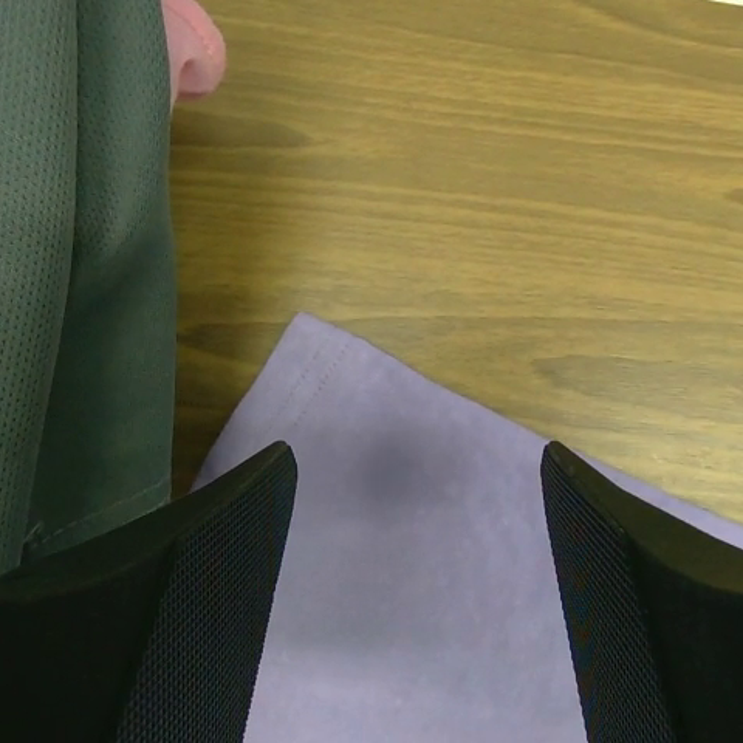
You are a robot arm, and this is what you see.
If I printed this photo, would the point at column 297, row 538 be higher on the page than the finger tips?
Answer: No.
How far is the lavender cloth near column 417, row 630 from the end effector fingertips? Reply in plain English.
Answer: Straight-line range from the fingertips to the lavender cloth near column 417, row 630: 8 centimeters.
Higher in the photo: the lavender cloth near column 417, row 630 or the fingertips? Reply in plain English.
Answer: In the photo, the fingertips appear higher than the lavender cloth near column 417, row 630.
